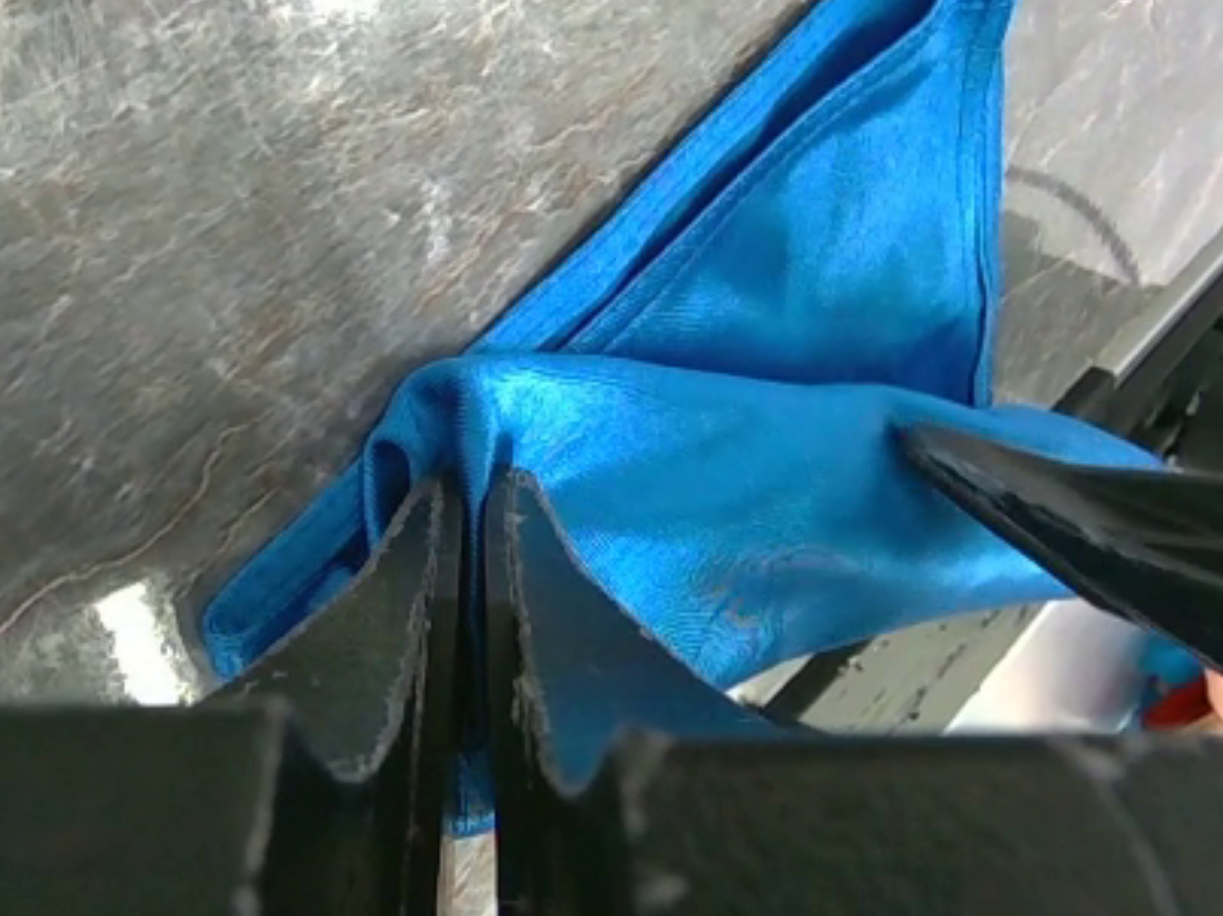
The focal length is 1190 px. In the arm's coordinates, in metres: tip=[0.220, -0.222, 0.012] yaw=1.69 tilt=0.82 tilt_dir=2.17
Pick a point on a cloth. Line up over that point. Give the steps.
Cloth: pixel (702, 386)
Spot straight below the gripper: (430, 467)
Error right in the image ≈ 0.049 m
Error up in the image ≈ -0.006 m, after correcting for the viewing angle (in raw pixels, the point is above the landing spot)
Image right, in the arm's axes = (cos(yaw), sin(yaw)) = (cos(1.69), sin(1.69)) = (-0.119, 0.993)
Image up, in the arm's axes = (-sin(yaw), cos(yaw)) = (-0.993, -0.119)
Move = error right × image right + error up × image up = 0.049 × (-0.119, 0.993) + (-0.006) × (-0.993, -0.119) = (0.000, 0.049) m
Target = tip + move = (0.220, -0.222) + (0.000, 0.049) = (0.220, -0.173) m
Length of the move = √(0.000² + 0.049²) = 0.049 m
Lined up already (within 0.02 m)? 0.049 ≥ 0.02, so no
